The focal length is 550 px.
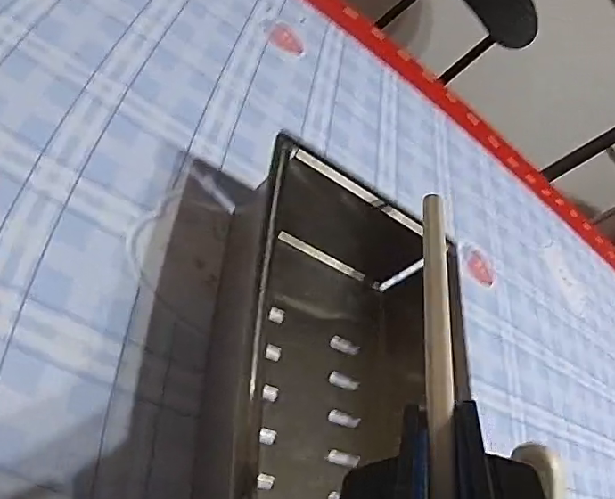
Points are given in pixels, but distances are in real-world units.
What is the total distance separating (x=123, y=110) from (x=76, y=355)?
101 millimetres

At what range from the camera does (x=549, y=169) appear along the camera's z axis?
1.397m

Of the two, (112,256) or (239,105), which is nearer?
(112,256)

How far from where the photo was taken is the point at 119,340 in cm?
16.3

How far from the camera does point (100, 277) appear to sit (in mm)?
169

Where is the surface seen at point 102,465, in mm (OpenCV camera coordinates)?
(-61, 58, 140)

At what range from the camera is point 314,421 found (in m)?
0.195

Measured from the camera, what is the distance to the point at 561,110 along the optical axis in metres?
1.242

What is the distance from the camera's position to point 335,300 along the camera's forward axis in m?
0.233

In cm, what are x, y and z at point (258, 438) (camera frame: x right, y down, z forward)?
(-1.3, 4.6, 13.1)

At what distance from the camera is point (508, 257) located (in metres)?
0.361

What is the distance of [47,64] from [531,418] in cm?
30.1

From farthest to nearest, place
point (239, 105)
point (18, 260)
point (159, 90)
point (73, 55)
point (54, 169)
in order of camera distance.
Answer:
point (239, 105) → point (159, 90) → point (73, 55) → point (54, 169) → point (18, 260)

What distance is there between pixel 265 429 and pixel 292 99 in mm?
173

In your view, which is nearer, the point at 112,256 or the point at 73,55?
the point at 112,256

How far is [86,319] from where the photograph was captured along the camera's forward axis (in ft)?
0.522

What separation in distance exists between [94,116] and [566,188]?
149.7 cm

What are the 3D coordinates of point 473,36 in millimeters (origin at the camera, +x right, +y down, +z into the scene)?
(338, -466, 1088)

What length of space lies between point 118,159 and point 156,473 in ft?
0.360

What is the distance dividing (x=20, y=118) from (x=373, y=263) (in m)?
0.159

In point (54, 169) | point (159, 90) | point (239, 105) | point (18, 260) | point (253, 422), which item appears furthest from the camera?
point (239, 105)

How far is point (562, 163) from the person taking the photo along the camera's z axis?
137.1 centimetres

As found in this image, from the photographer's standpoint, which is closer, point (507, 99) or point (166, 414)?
point (166, 414)
